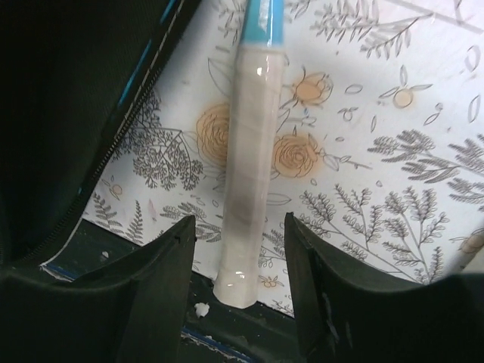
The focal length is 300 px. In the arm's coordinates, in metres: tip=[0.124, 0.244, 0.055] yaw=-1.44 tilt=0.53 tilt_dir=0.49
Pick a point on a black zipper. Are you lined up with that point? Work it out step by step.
Black zipper: at (68, 221)
Going straight down, the gripper lands at: (248, 201)
Error right in the image ≈ -0.091 m
Error up in the image ≈ -0.003 m
Image right, in the arm's axes = (cos(yaw), sin(yaw)) = (cos(-1.44), sin(-1.44)) = (0.130, -0.991)
Image up, in the arm's axes = (-sin(yaw), cos(yaw)) = (0.991, 0.130)
Move = error right * image right + error up * image up = -0.091 * (0.130, -0.991) + (-0.003) * (0.991, 0.130) = (-0.015, 0.090) m
Goal = tip + move = (0.124, 0.244) + (-0.015, 0.090) = (0.109, 0.334) m
Distance to move = sqrt((-0.015)^2 + 0.090^2) = 0.091 m
Lined up (within 0.02 m)? 0.091 >= 0.02, so no
